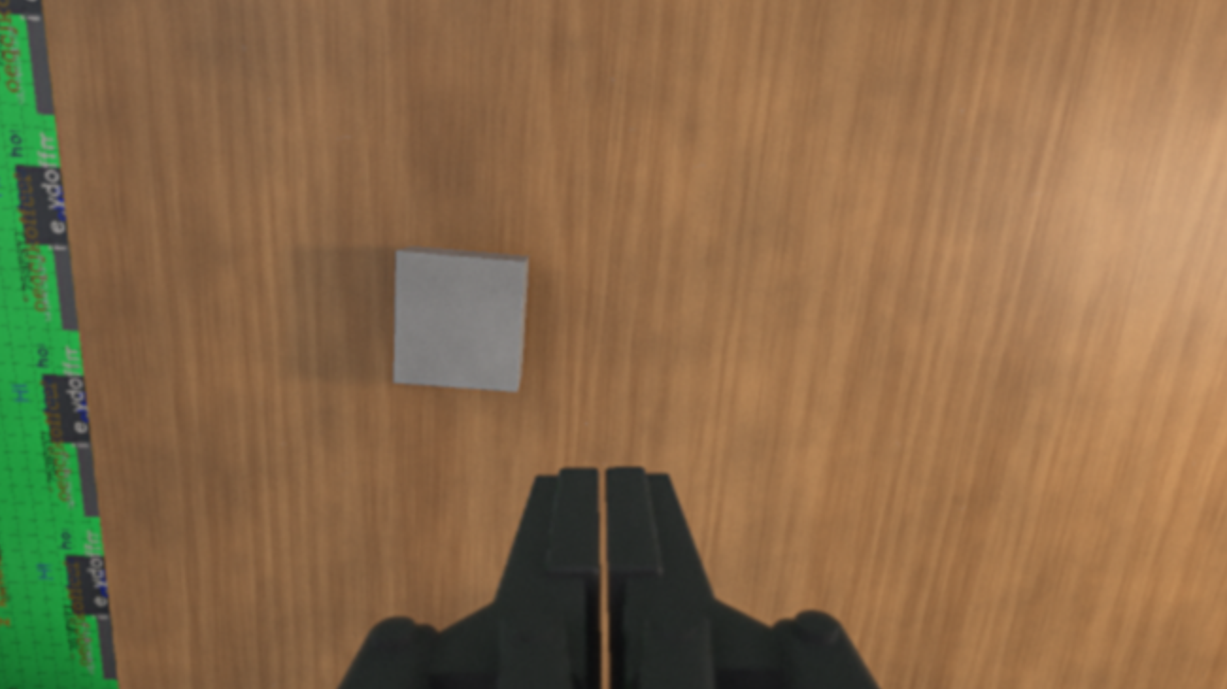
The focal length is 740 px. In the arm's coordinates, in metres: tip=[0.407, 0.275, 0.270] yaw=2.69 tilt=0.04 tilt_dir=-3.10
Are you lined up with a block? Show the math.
Block: pixel (459, 318)
Spot straight below the gripper: (580, 319)
Error right in the picture: about -0.054 m
Error up in the picture: about 0.007 m
Picture right, in the arm's axes = (cos(yaw), sin(yaw)) = (cos(2.69), sin(2.69)) = (-0.900, 0.436)
Picture up, in the arm's axes = (-sin(yaw), cos(yaw)) = (-0.436, -0.900)
Move = error right * picture right + error up * picture up = -0.054 * (-0.900, 0.436) + 0.007 * (-0.436, -0.900) = (0.046, -0.030) m
Target = tip + move = (0.407, 0.275) + (0.046, -0.030) = (0.453, 0.245) m
Distance to move = sqrt(0.046^2 + (-0.030)^2) = 0.055 m
Lined up (within 0.02 m)? 0.055 >= 0.02, so no
